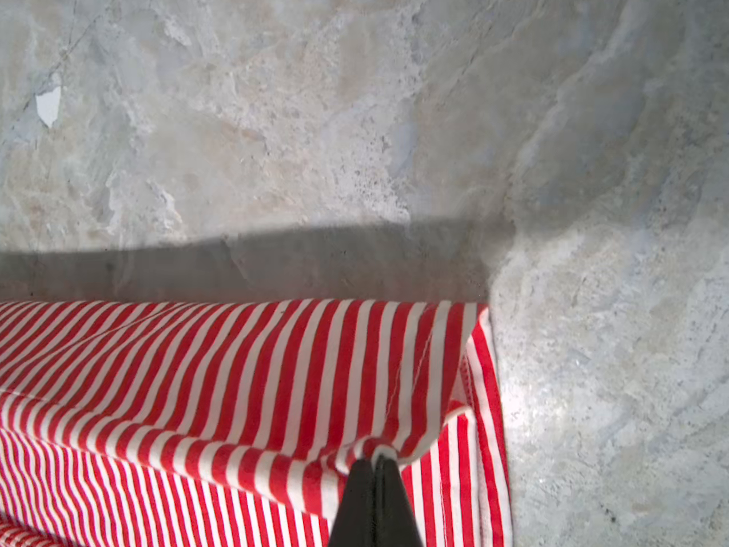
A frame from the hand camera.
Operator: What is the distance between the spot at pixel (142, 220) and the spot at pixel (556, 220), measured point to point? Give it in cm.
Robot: Roughly 18.7 centimeters
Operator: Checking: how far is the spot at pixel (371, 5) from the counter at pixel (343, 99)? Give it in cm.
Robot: Roughly 3.2 centimeters
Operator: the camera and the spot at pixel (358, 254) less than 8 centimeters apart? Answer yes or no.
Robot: No
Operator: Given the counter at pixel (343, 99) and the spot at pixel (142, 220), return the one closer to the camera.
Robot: The counter at pixel (343, 99)
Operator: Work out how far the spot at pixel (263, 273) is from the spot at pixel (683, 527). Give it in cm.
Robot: Roughly 19.6 centimeters
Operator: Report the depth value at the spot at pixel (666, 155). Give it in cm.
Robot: Roughly 12.3 centimeters
